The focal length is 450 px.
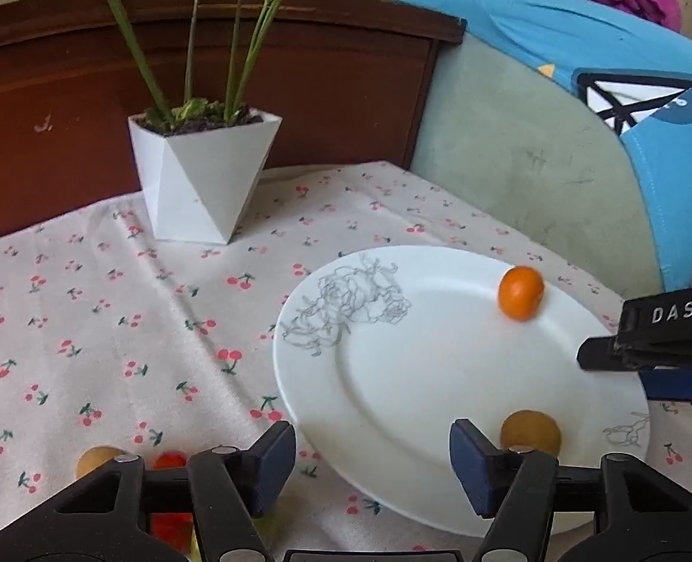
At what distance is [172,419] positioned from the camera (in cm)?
18.0

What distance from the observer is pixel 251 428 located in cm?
18.3

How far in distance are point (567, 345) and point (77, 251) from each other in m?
0.33

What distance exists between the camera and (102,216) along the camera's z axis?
31.3 centimetres

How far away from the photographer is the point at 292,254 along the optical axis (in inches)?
12.04

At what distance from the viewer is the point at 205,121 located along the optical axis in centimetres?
27.0

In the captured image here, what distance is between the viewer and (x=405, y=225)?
36.1cm

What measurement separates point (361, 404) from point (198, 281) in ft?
0.41

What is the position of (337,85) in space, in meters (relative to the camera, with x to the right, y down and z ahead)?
(-0.010, -0.185, 0.395)

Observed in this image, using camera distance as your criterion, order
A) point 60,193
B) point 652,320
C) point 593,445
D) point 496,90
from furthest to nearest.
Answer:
1. point 496,90
2. point 60,193
3. point 593,445
4. point 652,320

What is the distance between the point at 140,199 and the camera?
0.34m

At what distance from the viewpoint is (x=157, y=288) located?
25.0 centimetres

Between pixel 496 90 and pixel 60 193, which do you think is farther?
pixel 496 90

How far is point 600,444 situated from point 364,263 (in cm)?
17.2

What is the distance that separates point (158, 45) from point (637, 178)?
387 millimetres

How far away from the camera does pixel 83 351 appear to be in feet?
0.66

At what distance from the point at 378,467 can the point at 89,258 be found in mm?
237

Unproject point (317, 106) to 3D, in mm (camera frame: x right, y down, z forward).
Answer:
(-28, -164, 398)

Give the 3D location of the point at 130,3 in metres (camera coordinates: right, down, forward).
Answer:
(-0.147, -0.190, 0.235)

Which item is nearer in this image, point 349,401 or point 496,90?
point 349,401

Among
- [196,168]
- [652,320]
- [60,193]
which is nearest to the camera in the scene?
[652,320]

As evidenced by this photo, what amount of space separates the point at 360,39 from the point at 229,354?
1.024ft
